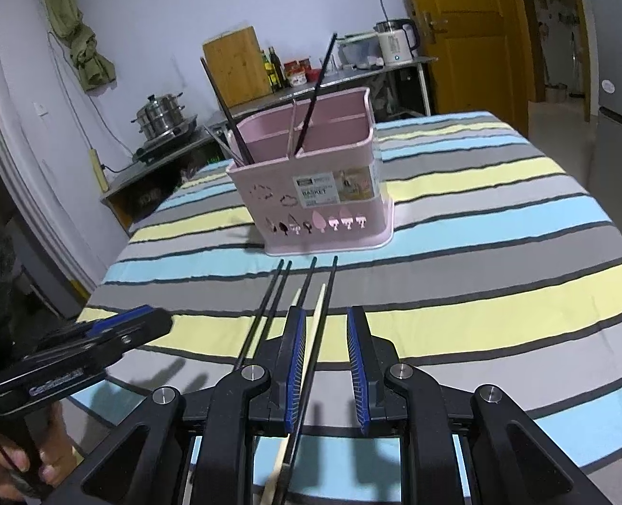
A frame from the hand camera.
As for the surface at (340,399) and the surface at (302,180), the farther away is the surface at (302,180).
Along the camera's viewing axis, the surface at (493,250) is 0.23 m out.
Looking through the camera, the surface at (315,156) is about 0.24 m away.
